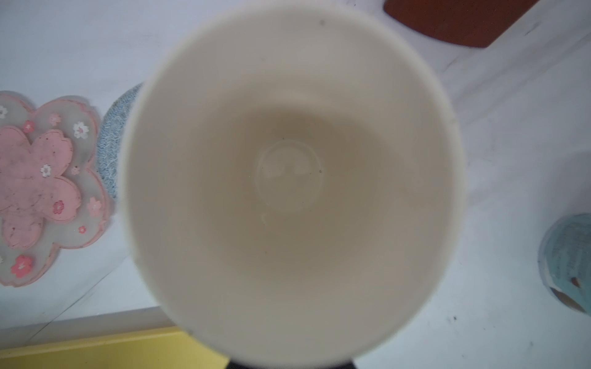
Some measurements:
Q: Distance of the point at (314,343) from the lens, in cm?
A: approximately 6.0 centimeters
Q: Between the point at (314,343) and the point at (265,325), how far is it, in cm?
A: approximately 1.5 centimeters
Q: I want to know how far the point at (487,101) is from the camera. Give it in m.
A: approximately 0.171 meters
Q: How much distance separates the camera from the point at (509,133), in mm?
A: approximately 170 millimeters
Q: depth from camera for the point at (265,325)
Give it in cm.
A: approximately 6.2 centimeters
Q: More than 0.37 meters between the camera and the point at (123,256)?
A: no
